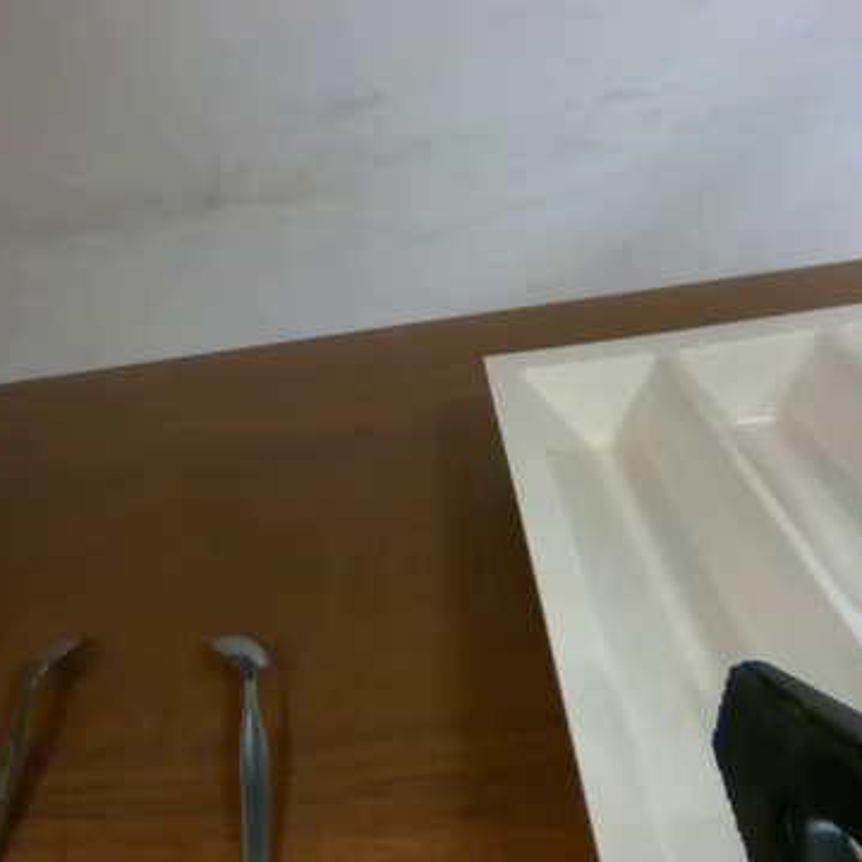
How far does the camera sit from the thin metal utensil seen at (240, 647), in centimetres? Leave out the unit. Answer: 33.5
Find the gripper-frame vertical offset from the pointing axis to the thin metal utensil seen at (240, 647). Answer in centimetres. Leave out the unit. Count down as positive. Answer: 15.8
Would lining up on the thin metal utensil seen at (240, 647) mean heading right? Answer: no
